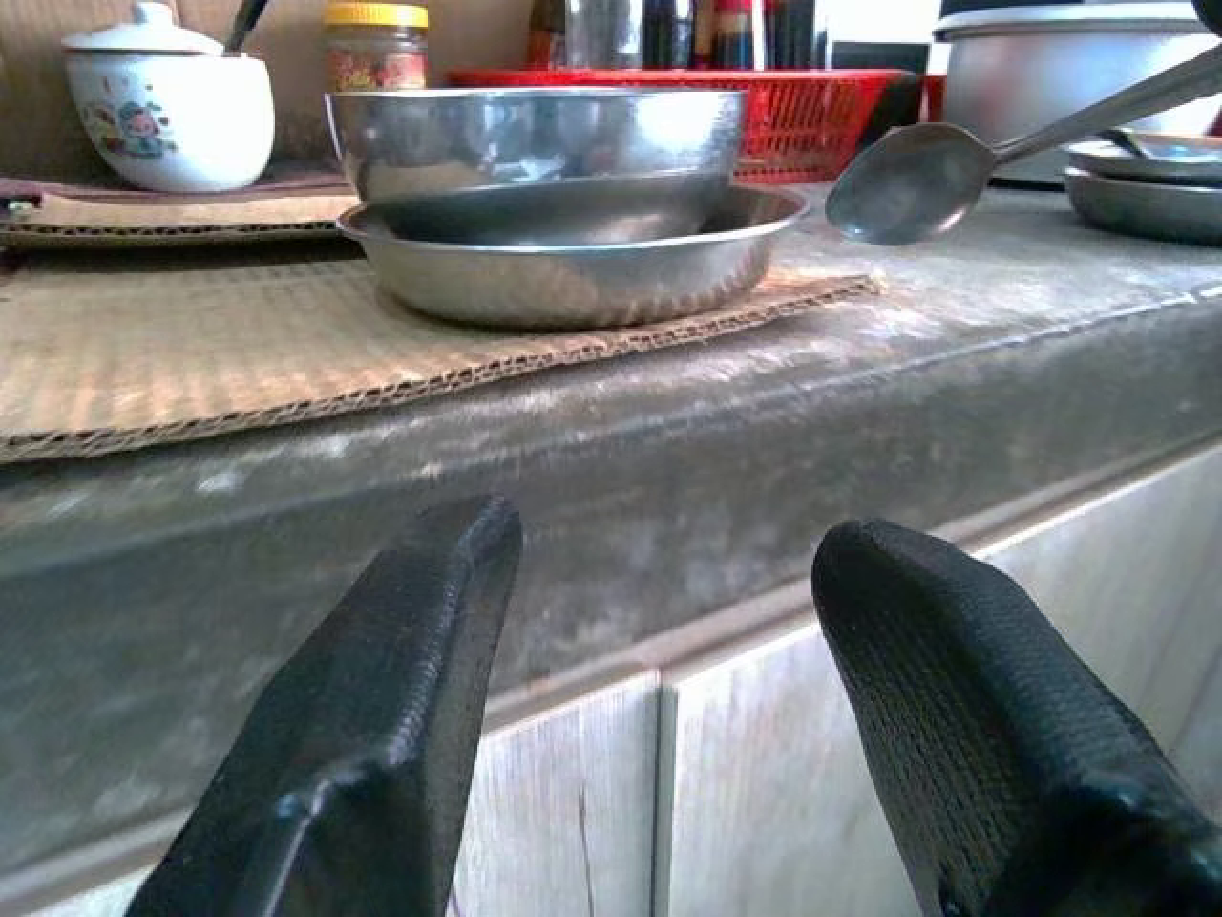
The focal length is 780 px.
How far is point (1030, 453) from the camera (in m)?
0.31
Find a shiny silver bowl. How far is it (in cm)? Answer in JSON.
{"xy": [506, 285], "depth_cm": 22.3}
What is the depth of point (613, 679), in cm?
24.2
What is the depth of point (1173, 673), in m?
0.52
